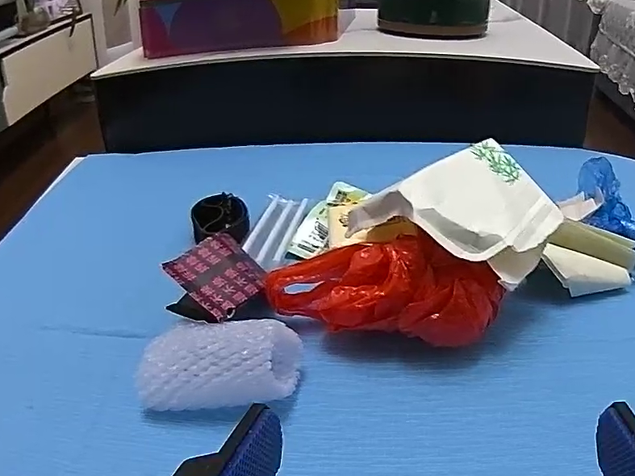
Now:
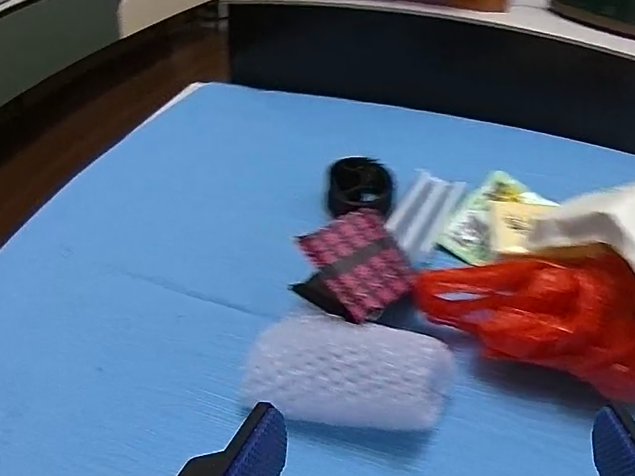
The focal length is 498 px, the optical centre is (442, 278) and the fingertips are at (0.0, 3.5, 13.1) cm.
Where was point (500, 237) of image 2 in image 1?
[335, 235]
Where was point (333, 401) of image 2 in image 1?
[205, 384]
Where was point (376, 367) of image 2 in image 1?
[232, 349]
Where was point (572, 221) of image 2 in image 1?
[373, 204]
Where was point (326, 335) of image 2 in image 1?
[193, 335]
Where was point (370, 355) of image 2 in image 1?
[226, 341]
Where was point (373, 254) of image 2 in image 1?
[227, 267]
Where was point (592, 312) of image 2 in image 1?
[402, 274]
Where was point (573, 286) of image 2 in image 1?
[384, 257]
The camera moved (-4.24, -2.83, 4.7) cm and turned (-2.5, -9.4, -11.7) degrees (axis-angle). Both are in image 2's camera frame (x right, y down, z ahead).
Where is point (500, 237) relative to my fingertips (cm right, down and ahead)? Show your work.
Same point in image 1: (335, 235)
Lens distortion: small
Corrected for the turn = (335, 235) rotated by (2.5, 9.4, 11.7) degrees = (430, 202)
Disparity in x = 430 − 500 = -70 px
Pixels from centre = 430 − 442 = -12 px
Depth = (focal length × move right − pixels from centre × move ahead) / disparity = (498 × (-4.24) − (-12) × 4.7) / (-70) = (-2111.52 − (-56.4)) / (-70) = -2055.12 / (-70) = 29.4 cm
Right of the camera = (x − centre x) × depth / focal length = (500 − 442) × 29.4 / 498 = 3.4 cm
Down from the camera = (y − centre y) × depth / focal length = (237 − 278) × 29.4 / 498 = -2.4 cm
Offset = (right, down, depth) − fingertips = (3.4, -2.4, 29.4) − (0.0, 3.5, 13.1) = (3.4, -5.9, 16.3) cm
Is that point where the fingertips would close? no
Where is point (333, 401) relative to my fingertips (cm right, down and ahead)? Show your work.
Same point in image 1: (205, 384)
Lens distortion: large, but it has little effect on this depth
Corrected for the turn = (205, 384) rotated by (2.5, 9.4, 11.7) degrees = (286, 317)
Disparity in y = 317 − 401 = -84 px
Pixels from centre = 317 − 278 = 39 px
Depth = (focal length × move down − pixels from centre × move ahead) / disparity = (498 × (-2.83) − 39 × 4.7) / (-84) = (-1409.34 − 183.3) / (-84) = -1592.64 / (-84) = 19.0 cm
Right of the camera ≈ -4.3 cm
Down from the camera ≈ 4.9 cm
Offset = (right, down, depth) − fingertips = (-4.3, 4.9, 19.0) − (0.0, 3.5, 13.1) = (-4.3, 1.4, 5.9) cm
Is that point where the fingertips would close? no
